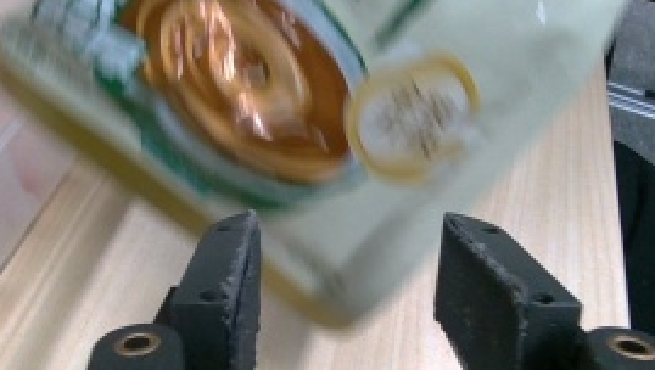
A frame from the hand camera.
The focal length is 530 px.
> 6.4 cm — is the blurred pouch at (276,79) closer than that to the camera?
No.
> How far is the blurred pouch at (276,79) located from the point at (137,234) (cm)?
8.9 cm.
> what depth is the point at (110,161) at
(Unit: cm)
14.5 cm.
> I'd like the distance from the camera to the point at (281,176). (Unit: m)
0.144 m.
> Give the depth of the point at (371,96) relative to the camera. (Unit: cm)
14.4 cm.
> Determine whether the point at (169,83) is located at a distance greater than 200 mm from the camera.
No.
